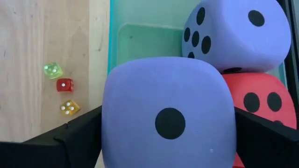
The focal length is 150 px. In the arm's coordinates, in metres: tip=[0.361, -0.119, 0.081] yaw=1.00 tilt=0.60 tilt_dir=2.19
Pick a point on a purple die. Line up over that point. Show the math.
Purple die: at (170, 116)
Where the gripper would land: (165, 110)
Error right in the picture ≈ -0.008 m (measured in the arm's xy plane; from this camera angle, the point appears right of the landing spot)
Error up in the picture ≈ -0.004 m
Picture right, in the arm's axes = (cos(yaw), sin(yaw)) = (cos(1.00), sin(1.00)) = (0.540, 0.841)
Picture up, in the arm's axes = (-sin(yaw), cos(yaw)) = (-0.841, 0.540)
Move = error right × picture right + error up × picture up = -0.008 × (0.540, 0.841) + (-0.004) × (-0.841, 0.540) = (-0.001, -0.009) m
New position = tip + move = (0.361, -0.119) + (-0.001, -0.009) = (0.360, -0.128) m
Distance to move = √((-0.001)² + (-0.009)²) = 0.009 m
Lined up before moving (within 0.02 m)? 0.009 < 0.02, so yes
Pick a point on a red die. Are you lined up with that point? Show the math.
Red die: at (259, 102)
Where the gripper would land: (165, 110)
Error right in the picture ≈ 0.080 m
Error up in the picture ≈ 0.006 m
Picture right, in the arm's axes = (cos(yaw), sin(yaw)) = (cos(1.00), sin(1.00)) = (0.540, 0.841)
Picture up, in the arm's axes = (-sin(yaw), cos(yaw)) = (-0.841, 0.540)
Move = error right × picture right + error up × picture up = 0.080 × (0.540, 0.841) + 0.006 × (-0.841, 0.540) = (0.038, 0.071) m
New position = tip + move = (0.361, -0.119) + (0.038, 0.071) = (0.399, -0.048) m
Distance to move = √(0.038² + 0.071²) = 0.081 m
Lined up (within 0.02 m)? 0.081 ≥ 0.02, so no
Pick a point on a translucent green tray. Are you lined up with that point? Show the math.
Translucent green tray: at (139, 42)
Where the gripper would land: (165, 110)
Error right in the picture ≈ -0.007 m
Error up in the picture ≈ 0.088 m
Picture right, in the arm's axes = (cos(yaw), sin(yaw)) = (cos(1.00), sin(1.00)) = (0.540, 0.841)
Picture up, in the arm's axes = (-sin(yaw), cos(yaw)) = (-0.841, 0.540)
Move = error right × picture right + error up × picture up = -0.007 × (0.540, 0.841) + 0.088 × (-0.841, 0.540) = (-0.078, 0.042) m
New position = tip + move = (0.361, -0.119) + (-0.078, 0.042) = (0.283, -0.077) m
Distance to move = √((-0.078)² + 0.042²) = 0.089 m
Lined up (within 0.02 m)? 0.089 ≥ 0.02, so no
